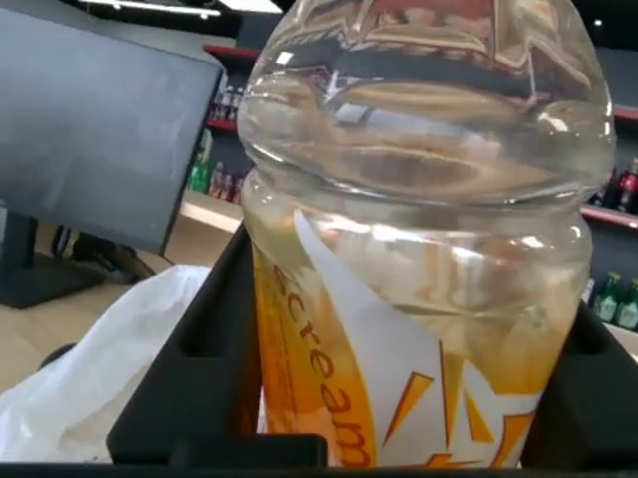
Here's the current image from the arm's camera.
depth to the bag near (79, 391) = 0.39 metres.
straight-line distance the spot at (135, 80) to the bag near (79, 391) = 0.45 metres.
the spot at (244, 41) vs the spot at (121, 230) depth delta = 2.10 metres.
